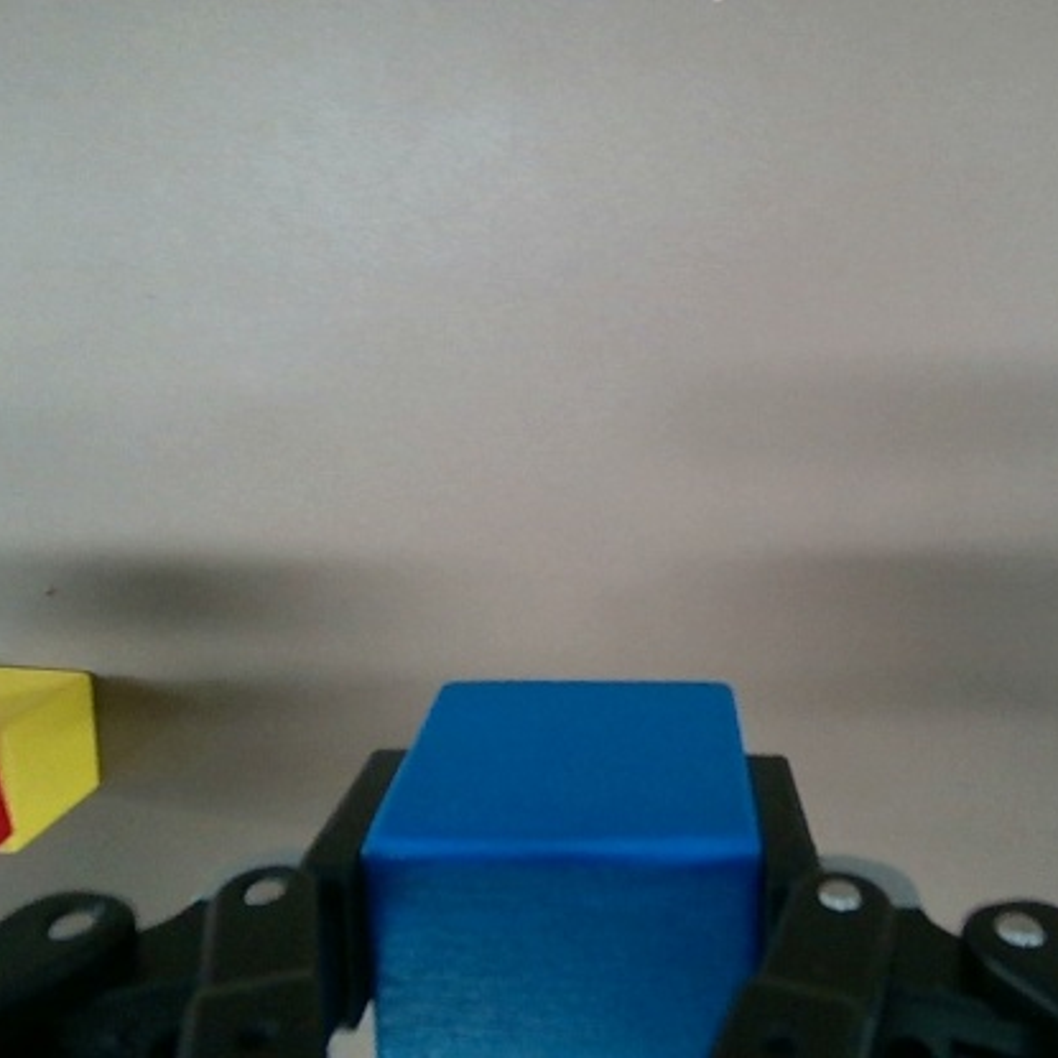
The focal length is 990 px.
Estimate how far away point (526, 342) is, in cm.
35.0
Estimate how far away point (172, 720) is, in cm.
38.9
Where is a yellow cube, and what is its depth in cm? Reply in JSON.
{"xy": [36, 712], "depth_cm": 35.8}
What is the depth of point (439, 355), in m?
0.353
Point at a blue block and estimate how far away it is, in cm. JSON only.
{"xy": [562, 855], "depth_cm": 12.4}
